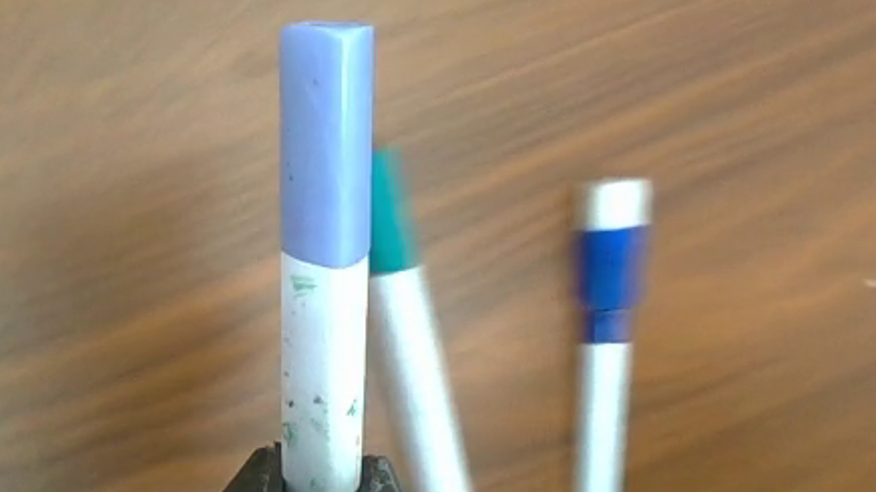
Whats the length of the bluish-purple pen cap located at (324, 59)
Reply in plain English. 29 mm end to end.
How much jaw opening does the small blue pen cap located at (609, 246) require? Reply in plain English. I'd put it at 18 mm.
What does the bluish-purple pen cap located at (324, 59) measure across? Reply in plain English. Best guess: 11 mm.
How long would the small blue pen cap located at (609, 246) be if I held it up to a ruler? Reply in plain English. About 46 mm, I think.
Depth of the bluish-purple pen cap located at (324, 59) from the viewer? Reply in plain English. Close to 90 mm.
